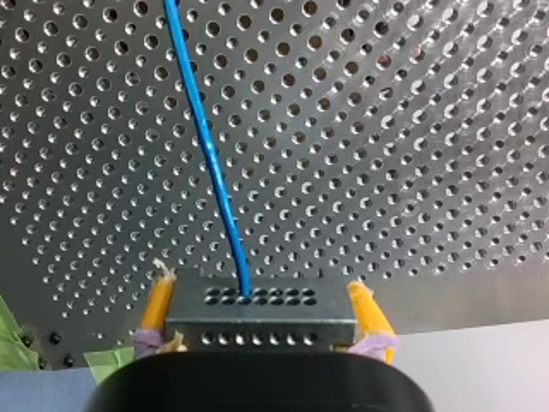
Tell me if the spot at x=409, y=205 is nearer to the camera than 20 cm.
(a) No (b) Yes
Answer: a
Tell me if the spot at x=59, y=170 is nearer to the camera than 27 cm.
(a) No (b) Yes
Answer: a
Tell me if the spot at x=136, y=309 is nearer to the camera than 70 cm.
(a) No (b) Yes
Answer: b
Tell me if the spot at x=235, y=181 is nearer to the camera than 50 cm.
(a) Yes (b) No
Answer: a
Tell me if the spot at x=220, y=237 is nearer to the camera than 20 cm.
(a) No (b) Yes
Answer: a
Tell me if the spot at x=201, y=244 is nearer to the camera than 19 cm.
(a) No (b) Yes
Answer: a
